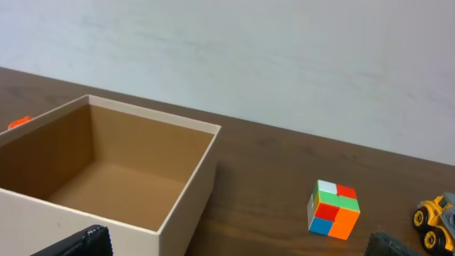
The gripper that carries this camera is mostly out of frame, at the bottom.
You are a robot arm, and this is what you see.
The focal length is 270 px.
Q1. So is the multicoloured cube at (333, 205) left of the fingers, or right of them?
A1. right

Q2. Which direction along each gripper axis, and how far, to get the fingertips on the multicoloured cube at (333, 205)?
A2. 115 millimeters right, 123 millimeters down, 198 millimeters forward

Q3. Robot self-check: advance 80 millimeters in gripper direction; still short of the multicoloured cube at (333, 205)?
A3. yes

